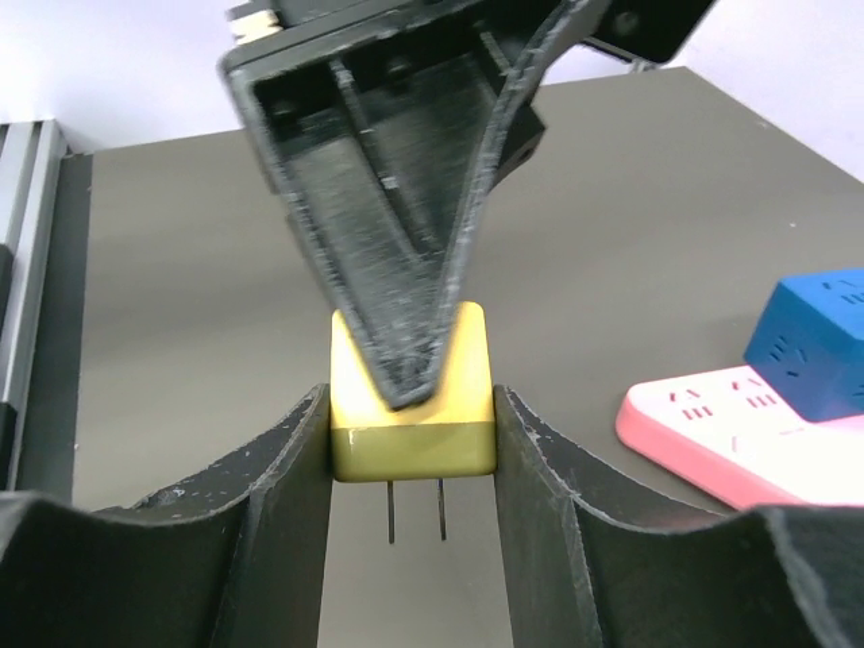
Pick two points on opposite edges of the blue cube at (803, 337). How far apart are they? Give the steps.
True size ≈ 7.9 cm
Edges: (803, 276), (803, 417)
Apparent size = 417 − 276 = 141 px
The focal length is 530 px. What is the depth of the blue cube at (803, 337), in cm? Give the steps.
Distance from the camera = focal length × true size / apparent size = 530 × 7.9 / 141 = 29.7 cm
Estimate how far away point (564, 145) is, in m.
0.547
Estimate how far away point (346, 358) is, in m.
0.133
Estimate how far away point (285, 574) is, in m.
0.086
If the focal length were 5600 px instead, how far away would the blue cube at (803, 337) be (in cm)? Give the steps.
Distance from the camera = focal length × true size / apparent size = 5600 × 7.9 / 141 = 313.8 cm
